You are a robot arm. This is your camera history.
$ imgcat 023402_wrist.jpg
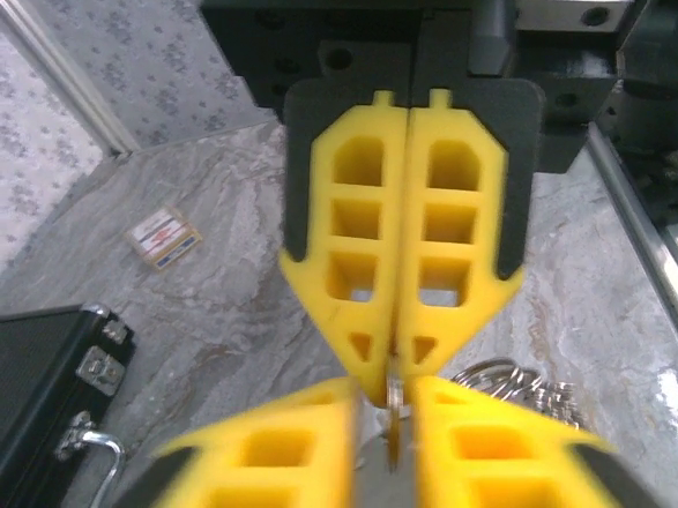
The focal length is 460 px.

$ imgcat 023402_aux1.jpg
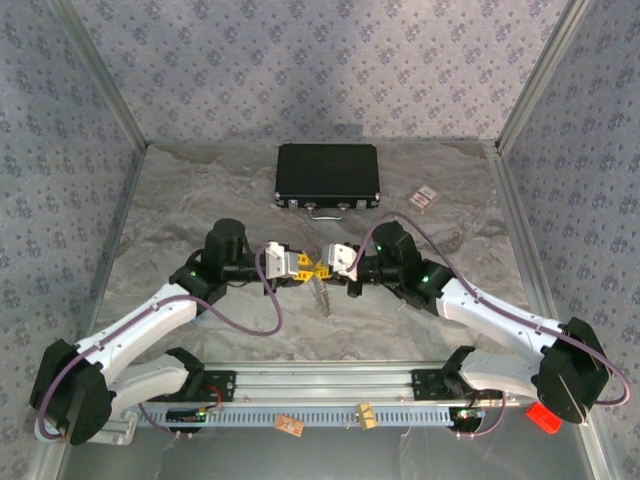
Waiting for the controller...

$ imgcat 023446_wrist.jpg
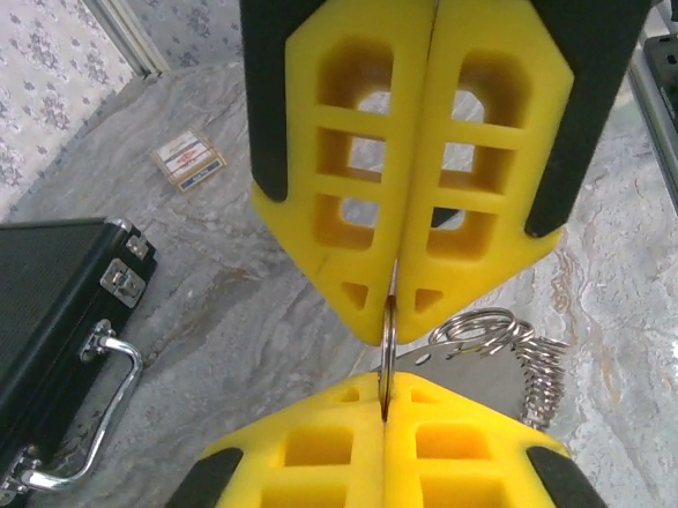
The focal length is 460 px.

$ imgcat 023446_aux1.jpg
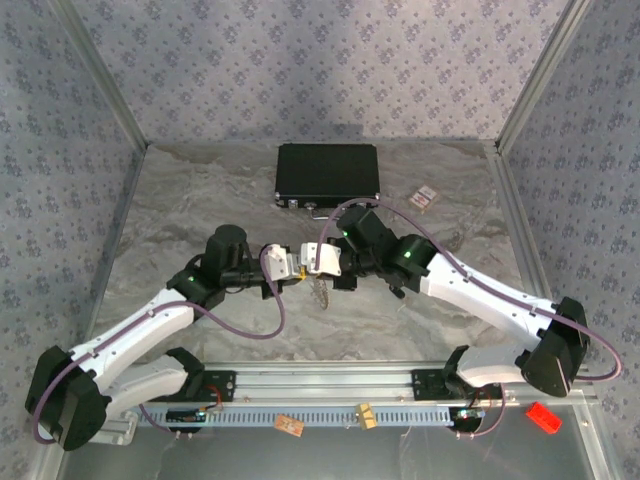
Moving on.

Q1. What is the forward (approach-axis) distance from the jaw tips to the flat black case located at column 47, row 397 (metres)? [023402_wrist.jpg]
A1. 0.171

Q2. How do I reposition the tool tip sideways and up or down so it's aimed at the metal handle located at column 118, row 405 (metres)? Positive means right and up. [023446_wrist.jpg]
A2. [-0.193, -0.188]

